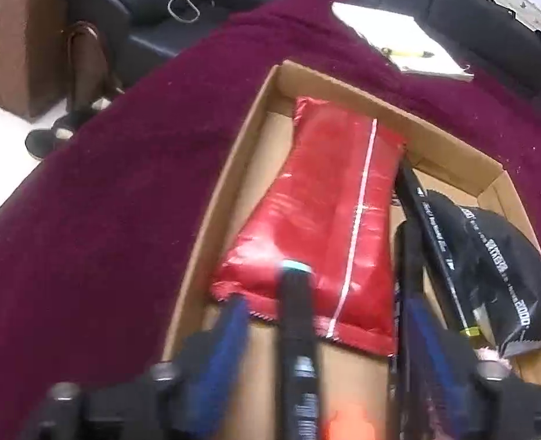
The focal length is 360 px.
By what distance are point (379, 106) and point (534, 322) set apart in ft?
0.562

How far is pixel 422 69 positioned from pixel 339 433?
1.463 feet

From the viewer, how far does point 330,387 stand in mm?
139

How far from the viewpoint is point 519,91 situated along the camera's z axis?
3.989ft

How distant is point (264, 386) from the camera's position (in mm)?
134

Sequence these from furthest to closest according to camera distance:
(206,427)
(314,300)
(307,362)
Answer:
1. (314,300)
2. (307,362)
3. (206,427)

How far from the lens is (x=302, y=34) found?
13.74 inches

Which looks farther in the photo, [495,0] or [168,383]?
[495,0]

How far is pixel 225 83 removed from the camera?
247 millimetres

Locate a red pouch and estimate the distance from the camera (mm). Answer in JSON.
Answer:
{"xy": [330, 217], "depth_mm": 164}

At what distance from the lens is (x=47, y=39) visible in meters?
0.919

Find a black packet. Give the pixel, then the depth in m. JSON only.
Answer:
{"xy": [510, 281], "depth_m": 0.157}

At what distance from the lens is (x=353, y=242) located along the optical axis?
15.8cm

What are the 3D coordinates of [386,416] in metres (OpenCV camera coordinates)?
(0.047, 0.087, 0.132)

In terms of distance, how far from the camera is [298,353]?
12.1cm

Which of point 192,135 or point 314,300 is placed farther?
point 192,135

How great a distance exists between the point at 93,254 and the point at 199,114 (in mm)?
115

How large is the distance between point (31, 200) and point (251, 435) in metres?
0.145

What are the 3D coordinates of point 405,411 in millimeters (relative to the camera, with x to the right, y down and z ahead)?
(51, 78, 121)
